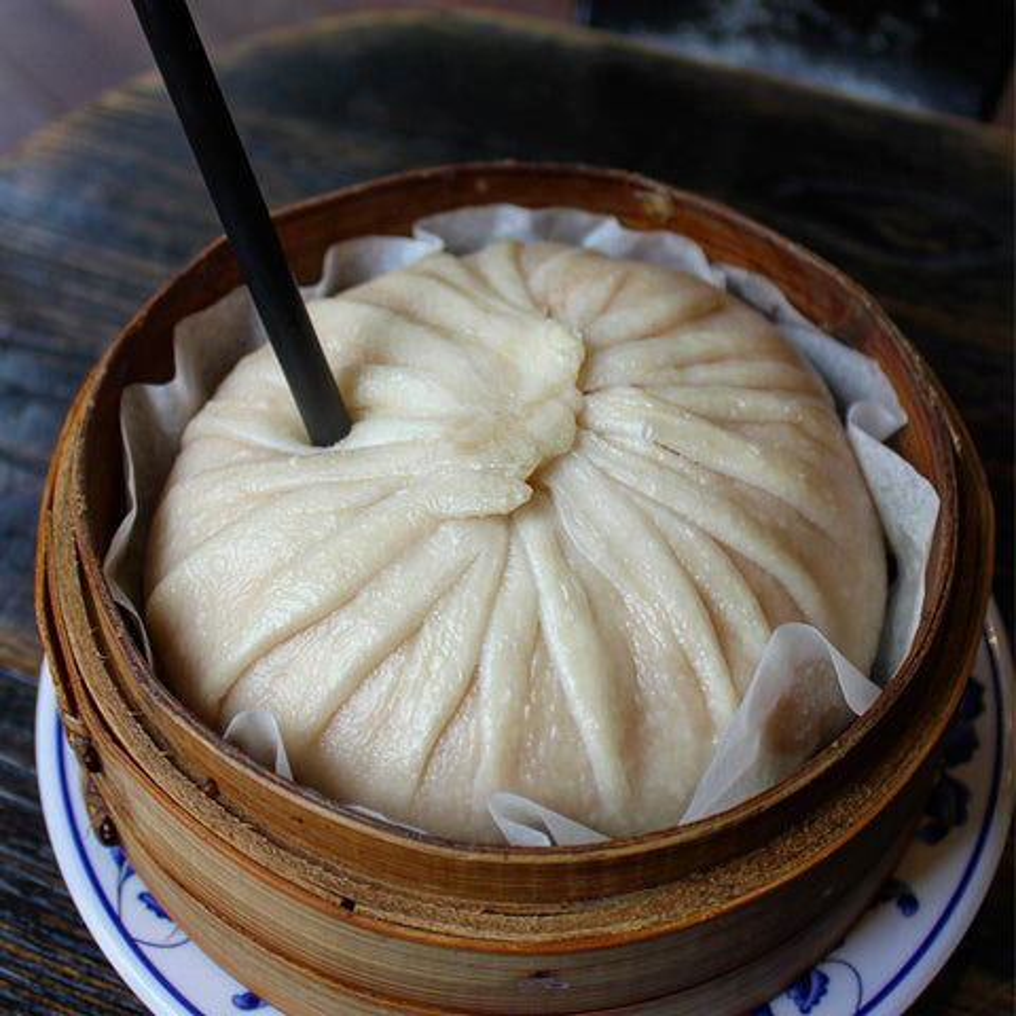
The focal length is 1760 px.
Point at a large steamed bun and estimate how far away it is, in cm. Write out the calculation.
Pixel: (515, 540)
Endpoints: (147, 617), (858, 470)
Apparent size = sqrt((858 - 147)^2 + (617 - 470)^2) = 726 px
True size: about 12.6 cm
Distance = focal length * true size / apparent size = 1760 * 12.6 / 726 = 30.5 cm
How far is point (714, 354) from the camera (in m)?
0.337
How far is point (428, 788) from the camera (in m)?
0.289
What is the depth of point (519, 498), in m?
0.298
